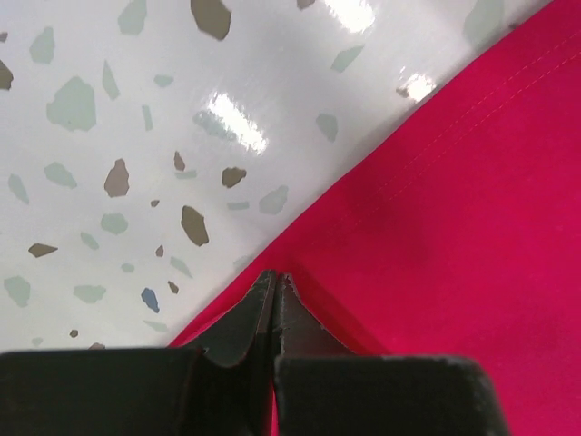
Q1. How far is the point at 324,155 from where the picture was taken, in cm? Reply in plain English.
A1. 14.9 centimetres from the camera.

Q2. How far is the point at 123,99 from where the picture was taken, in cm? Reply in plain English.
A2. 15.3 centimetres from the camera.

Q3. How far is the point at 78,225 from where the picture was taken, in cm? Reply in plain English.
A3. 18.3 centimetres from the camera.

Q4. How far is the point at 135,185 from where the picture was taken, in cm? Reply in plain English.
A4. 16.8 centimetres from the camera.

